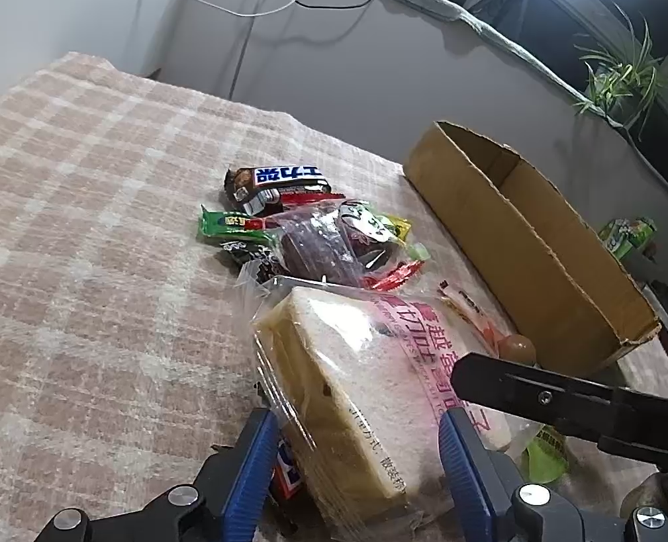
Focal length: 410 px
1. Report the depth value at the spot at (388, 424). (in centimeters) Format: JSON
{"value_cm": 11.3}
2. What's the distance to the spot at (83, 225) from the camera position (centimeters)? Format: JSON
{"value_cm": 17.9}
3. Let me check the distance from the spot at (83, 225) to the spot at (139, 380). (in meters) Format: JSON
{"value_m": 0.093}
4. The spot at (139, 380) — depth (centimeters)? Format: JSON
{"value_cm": 14.0}
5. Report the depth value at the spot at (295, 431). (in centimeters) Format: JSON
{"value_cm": 11.5}
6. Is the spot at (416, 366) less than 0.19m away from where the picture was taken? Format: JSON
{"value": true}
